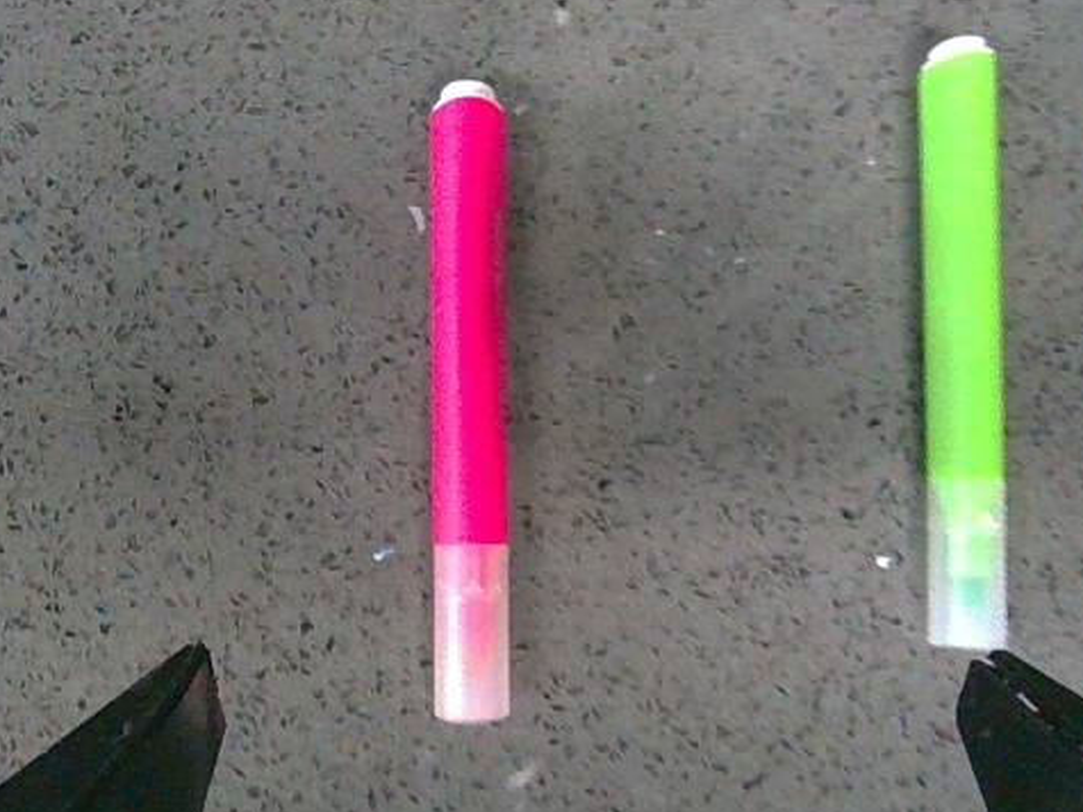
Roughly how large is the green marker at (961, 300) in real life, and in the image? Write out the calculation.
Physical span ≈ 12.8 cm
Opposite edges: (957, 37), (968, 646)
Apparent span = √((968 - 957)² + (646 - 37)²) = 609 px
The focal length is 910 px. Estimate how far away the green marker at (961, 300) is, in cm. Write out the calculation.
Distance = focal length · physical span / apparent span = 910 · 12.8 / 609 = 19.1 cm
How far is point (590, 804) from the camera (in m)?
0.187
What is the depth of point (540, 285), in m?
0.195
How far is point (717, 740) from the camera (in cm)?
18.9
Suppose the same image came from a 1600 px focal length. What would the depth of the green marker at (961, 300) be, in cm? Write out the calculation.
Distance = focal length · physical span / apparent span = 1600 · 12.8 / 609 = 33.6 cm
